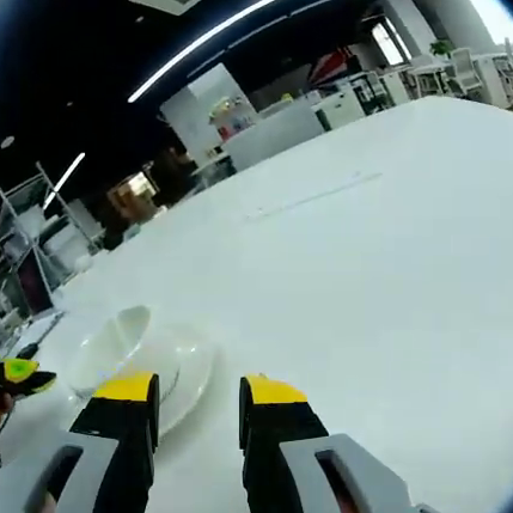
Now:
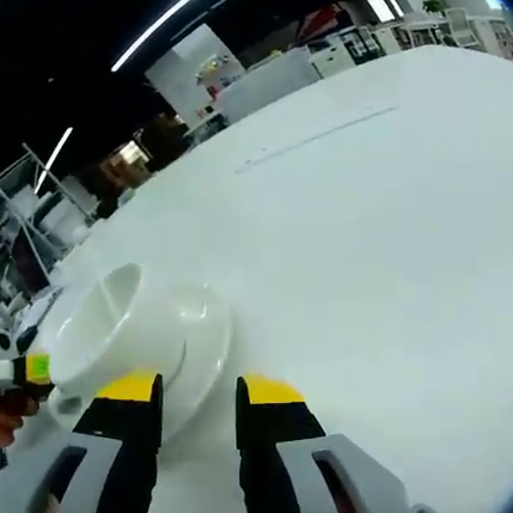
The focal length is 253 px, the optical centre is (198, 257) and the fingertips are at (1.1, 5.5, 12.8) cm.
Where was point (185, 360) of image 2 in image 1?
[178, 381]
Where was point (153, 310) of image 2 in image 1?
[154, 343]
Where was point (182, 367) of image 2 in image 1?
[175, 385]
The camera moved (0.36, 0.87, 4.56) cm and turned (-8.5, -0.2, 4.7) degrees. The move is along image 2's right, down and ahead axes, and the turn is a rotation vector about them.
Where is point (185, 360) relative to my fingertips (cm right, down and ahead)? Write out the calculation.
In image 1: (178, 381)
Lens distortion: too large to triangulate
Depth ≈ 13.9 cm
Right of the camera ≈ -0.7 cm
Down from the camera ≈ 6.0 cm
Offset = (right, down, depth) − fingertips = (-0.7, 6.0, 13.9) − (1.1, 5.5, 12.8) = (-1.8, 0.5, 1.1) cm
Between the fingers? maybe
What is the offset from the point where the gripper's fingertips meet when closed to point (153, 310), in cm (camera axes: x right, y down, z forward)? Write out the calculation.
In image 1: (154, 343)
Lens distortion: too large to triangulate
Depth ≈ 13.4 cm
Right of the camera = (x − centre x) × depth ÷ focal length = (153 − 198) × 13.4 ÷ 253 = -2.4 cm
Down from the camera = (y − centre y) × depth ÷ focal length = (310 − 257) × 13.4 ÷ 253 = 2.8 cm
Offset = (right, down, depth) − fingertips = (-2.4, 2.8, 13.4) − (1.1, 5.5, 12.8) = (-3.5, -2.7, 0.6) cm
Between the fingers? no
